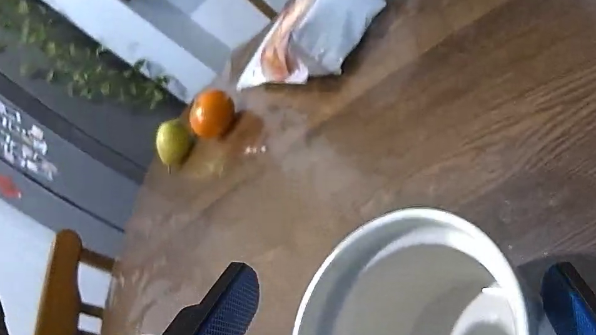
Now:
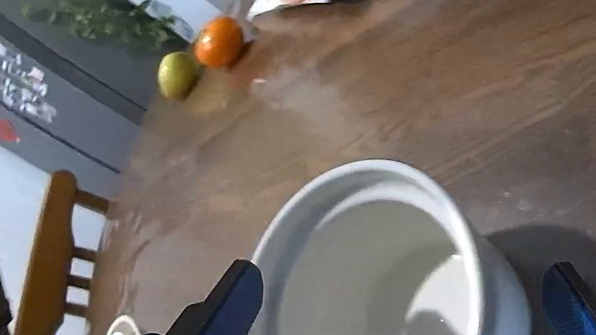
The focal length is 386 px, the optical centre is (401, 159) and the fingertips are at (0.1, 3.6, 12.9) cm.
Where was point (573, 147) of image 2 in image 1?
[513, 217]
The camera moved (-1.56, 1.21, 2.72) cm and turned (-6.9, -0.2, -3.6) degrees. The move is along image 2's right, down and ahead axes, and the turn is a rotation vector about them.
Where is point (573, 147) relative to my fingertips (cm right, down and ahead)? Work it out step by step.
Same point in image 1: (513, 217)
Lens distortion: too large to triangulate
Depth ≈ 14.0 cm
Right of the camera ≈ 6.7 cm
Down from the camera ≈ -0.5 cm
From the fingertips = (right, down, depth) − fingertips = (6.7, -0.5, 14.0) − (0.1, 3.6, 12.9) = (6.6, -4.1, 1.1) cm
Between the fingers? no
